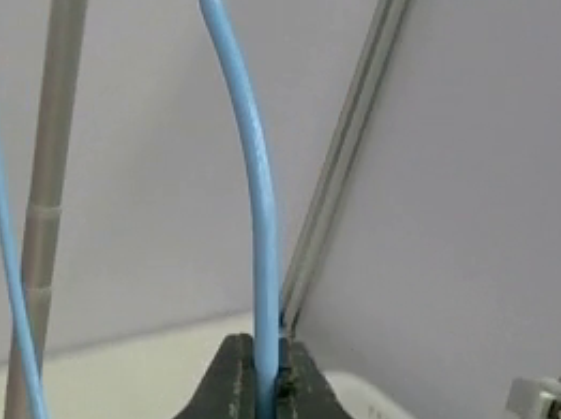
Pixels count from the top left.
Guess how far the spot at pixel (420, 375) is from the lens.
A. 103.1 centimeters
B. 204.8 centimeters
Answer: A
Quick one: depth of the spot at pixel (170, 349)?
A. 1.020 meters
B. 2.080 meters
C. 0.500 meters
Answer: A
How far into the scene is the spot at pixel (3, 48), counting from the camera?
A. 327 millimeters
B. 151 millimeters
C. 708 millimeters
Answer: C
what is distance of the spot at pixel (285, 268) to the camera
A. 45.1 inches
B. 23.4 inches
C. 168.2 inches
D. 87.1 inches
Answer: A
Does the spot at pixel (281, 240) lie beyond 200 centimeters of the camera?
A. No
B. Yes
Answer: A
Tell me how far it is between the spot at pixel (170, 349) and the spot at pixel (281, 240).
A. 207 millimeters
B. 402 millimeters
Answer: A
